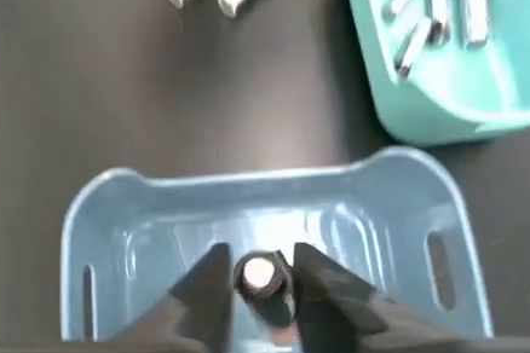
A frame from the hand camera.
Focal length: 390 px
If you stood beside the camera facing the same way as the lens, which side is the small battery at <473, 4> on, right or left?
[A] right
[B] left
A
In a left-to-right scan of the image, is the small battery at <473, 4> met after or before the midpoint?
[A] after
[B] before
A
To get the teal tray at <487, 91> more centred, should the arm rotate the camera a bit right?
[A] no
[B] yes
B
